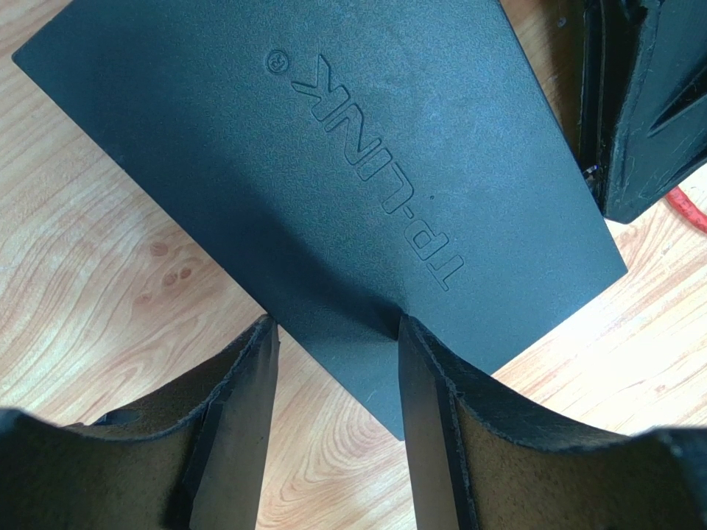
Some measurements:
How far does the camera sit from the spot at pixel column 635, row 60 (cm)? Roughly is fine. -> 12 cm.
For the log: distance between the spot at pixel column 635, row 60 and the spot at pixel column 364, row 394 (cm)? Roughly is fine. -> 12 cm.
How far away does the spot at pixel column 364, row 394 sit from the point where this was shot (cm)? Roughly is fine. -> 16 cm.
